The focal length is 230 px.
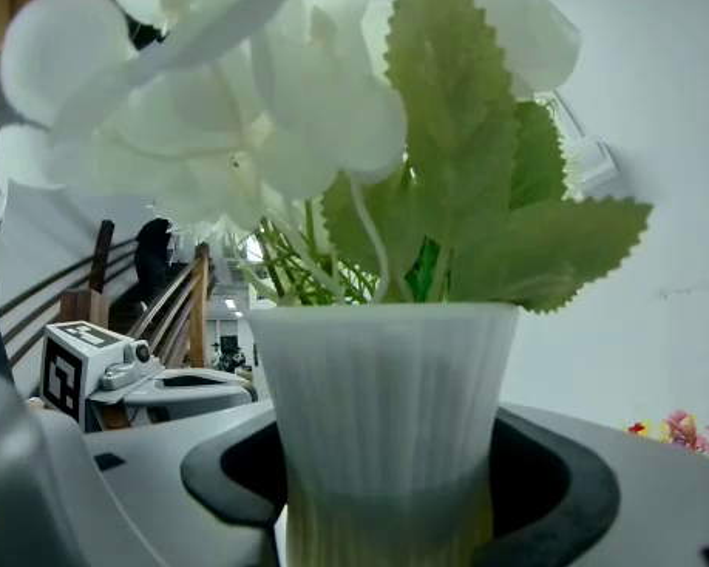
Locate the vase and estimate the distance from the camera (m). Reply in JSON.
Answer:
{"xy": [383, 471], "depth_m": 0.062}

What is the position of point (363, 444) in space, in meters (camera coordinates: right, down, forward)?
(0.001, 0.049, 0.063)

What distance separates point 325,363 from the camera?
64 millimetres

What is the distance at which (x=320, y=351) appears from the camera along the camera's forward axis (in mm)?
64

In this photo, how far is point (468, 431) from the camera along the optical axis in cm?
6.3

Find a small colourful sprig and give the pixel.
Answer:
[686,437]

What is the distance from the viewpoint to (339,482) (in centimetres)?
6.6

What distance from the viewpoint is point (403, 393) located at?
0.060 metres

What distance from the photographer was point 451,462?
0.062 metres

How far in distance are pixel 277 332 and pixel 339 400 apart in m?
0.027

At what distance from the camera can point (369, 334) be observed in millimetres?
60

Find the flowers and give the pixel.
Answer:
(269, 84)

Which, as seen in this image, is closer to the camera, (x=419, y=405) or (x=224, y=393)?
(x=419, y=405)

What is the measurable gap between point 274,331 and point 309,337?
0.012m

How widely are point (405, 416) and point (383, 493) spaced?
0.109ft

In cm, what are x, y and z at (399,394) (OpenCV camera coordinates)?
(1.2, 3.1, 6.0)

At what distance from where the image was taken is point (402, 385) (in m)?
0.060

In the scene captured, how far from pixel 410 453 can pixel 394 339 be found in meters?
0.039

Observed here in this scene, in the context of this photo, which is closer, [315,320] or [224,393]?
[315,320]
